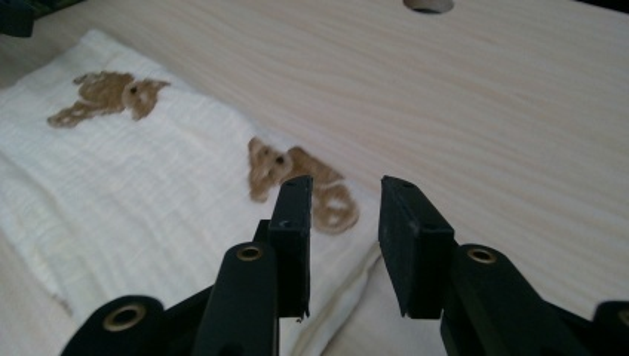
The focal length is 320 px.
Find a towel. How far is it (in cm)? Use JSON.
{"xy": [128, 205], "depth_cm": 18.6}
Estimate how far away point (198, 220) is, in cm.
17.9
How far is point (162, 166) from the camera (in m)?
0.202
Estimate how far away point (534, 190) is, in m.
0.184
